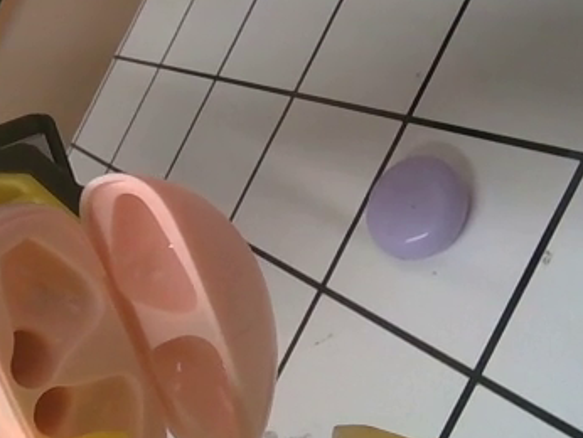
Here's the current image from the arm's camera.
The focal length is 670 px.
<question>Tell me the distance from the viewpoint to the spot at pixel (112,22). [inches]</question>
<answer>28 inches</answer>
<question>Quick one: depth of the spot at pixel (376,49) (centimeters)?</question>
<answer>40 centimeters</answer>
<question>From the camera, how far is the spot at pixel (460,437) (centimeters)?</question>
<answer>28 centimeters</answer>
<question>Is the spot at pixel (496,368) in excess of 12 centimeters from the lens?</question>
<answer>yes</answer>
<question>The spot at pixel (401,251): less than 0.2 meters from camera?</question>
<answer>no</answer>
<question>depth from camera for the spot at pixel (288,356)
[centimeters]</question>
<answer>35 centimeters</answer>
